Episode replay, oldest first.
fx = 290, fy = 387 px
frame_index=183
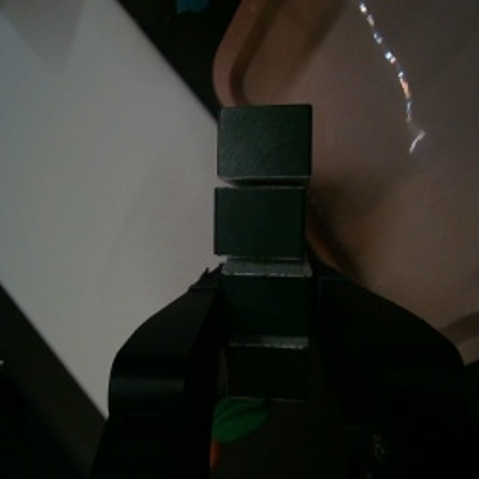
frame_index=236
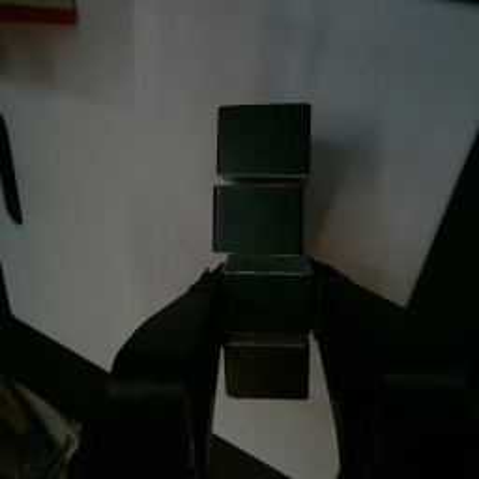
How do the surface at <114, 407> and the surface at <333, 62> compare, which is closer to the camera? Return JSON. {"result": "surface at <114, 407>"}
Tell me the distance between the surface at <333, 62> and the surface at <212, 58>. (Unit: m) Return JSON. {"result_m": 0.070}
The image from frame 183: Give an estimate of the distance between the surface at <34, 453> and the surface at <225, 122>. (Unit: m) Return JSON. {"result_m": 0.439}
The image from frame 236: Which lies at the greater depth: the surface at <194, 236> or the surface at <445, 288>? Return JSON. {"result": "surface at <194, 236>"}
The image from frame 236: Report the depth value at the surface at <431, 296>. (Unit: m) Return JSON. {"result_m": 0.171}
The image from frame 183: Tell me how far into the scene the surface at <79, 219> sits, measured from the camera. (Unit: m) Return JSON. {"result_m": 0.263}
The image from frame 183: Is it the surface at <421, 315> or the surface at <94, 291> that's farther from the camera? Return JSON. {"result": "surface at <94, 291>"}
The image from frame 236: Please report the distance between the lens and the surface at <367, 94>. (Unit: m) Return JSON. {"result_m": 0.151}
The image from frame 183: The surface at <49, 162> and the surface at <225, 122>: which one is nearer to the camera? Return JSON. {"result": "surface at <225, 122>"}
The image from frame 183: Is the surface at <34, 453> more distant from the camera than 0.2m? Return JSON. {"result": true}
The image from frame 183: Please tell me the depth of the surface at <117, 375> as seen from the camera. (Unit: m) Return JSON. {"result_m": 0.071}
